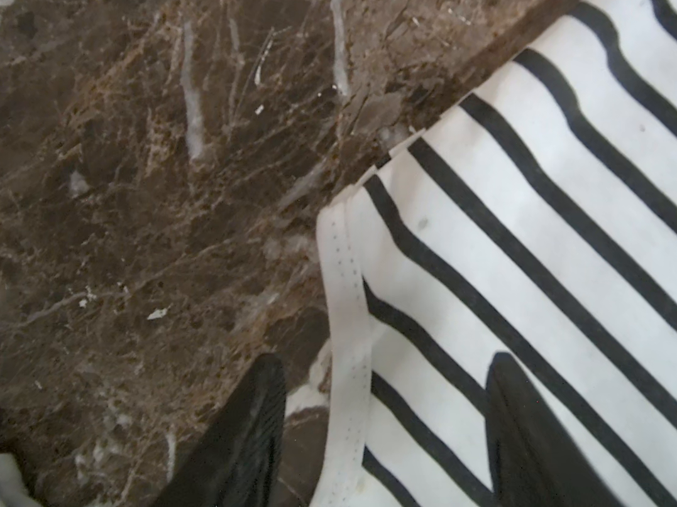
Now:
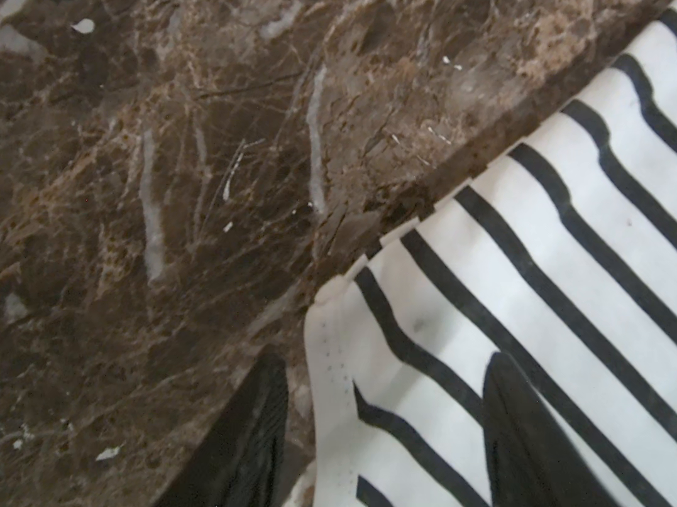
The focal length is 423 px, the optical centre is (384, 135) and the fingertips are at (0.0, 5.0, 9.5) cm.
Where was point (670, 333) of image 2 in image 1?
out of view
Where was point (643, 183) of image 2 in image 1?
[657, 87]
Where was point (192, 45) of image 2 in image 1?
out of view
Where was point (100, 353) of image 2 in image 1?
[150, 224]
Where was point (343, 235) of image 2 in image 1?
[365, 116]
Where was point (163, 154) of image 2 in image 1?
[201, 43]
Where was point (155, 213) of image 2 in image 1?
[195, 98]
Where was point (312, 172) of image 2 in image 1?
[336, 56]
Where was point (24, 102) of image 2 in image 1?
[82, 0]
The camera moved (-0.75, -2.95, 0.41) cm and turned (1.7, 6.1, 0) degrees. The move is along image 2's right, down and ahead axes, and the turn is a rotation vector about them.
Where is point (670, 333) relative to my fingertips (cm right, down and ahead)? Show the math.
In image 1: out of view, so can't triangulate
Estimated depth ≈ 11.9 cm
Right of the camera ≈ 8.1 cm
Down from the camera ≈ 5.2 cm
Offset = (right, down, depth) - fingertips = (8.1, 5.2, 11.9) - (0.0, 5.0, 9.5) = (8.1, 0.2, 2.4) cm
Between the fingers? no
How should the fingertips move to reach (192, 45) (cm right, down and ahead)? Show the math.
In image 1: out of view, so can't triangulate
Estimated depth ≈ 12.8 cm
Right of the camera = (x - centre x) × depth / focal length = (192 - 384) × 12.8 / 423 = -5.8 cm
Down from the camera = (y - centre y) × depth / focal length = (45 - 135) × 12.8 / 423 = -2.7 cm
Offset = (right, down, depth) - fingertips = (-5.8, -2.7, 12.8) - (0.0, 5.0, 9.5) = (-5.8, -7.7, 3.3) cm
Between the fingers? no
